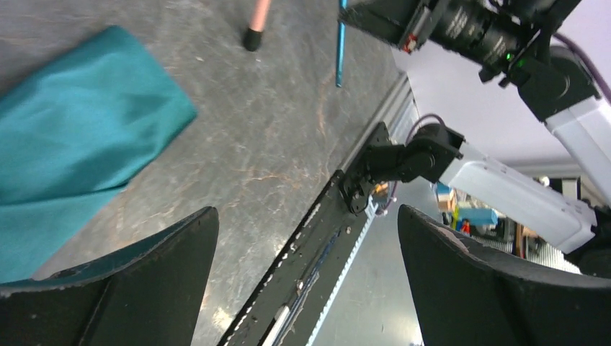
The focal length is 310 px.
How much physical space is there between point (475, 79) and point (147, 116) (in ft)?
2.193

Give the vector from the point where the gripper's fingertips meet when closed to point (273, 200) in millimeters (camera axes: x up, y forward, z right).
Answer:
(-13, 219, -42)

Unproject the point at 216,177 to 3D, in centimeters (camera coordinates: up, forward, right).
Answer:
(-0.4, 30.8, -9.3)

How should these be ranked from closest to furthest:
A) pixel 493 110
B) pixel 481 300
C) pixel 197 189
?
pixel 481 300
pixel 197 189
pixel 493 110

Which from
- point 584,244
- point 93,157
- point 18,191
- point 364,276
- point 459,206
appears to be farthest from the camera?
point 459,206

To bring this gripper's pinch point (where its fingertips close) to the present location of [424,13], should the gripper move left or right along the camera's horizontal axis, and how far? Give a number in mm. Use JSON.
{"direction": "right", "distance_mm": 126}

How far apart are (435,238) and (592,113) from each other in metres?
0.367

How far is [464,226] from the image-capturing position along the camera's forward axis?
3.179 feet

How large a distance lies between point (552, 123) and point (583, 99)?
36 millimetres

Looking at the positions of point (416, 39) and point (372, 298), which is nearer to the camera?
point (416, 39)

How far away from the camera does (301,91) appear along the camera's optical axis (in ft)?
1.383

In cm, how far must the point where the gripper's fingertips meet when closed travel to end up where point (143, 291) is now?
8.1

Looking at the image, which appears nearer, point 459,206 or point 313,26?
point 313,26

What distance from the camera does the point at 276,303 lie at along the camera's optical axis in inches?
14.29

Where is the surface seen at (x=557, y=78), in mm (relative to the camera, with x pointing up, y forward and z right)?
(102, 332, 266)

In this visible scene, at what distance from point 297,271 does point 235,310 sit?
0.324 feet

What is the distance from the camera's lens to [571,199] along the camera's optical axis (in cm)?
42.7

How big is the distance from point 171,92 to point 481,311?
246 millimetres

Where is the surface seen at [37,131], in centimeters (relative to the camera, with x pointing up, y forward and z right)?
(2.6, 18.5, -16.4)

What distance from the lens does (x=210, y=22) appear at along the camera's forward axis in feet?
1.017

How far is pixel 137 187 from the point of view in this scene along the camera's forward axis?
249 mm

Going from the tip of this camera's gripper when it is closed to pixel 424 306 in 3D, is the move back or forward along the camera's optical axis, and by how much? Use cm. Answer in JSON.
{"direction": "back", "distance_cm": 3.5}

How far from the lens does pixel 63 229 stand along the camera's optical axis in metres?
0.197

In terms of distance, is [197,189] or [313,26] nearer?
[197,189]

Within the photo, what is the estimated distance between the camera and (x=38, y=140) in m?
0.186

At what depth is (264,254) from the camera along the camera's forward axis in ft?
1.158

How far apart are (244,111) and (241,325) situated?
22.7 cm
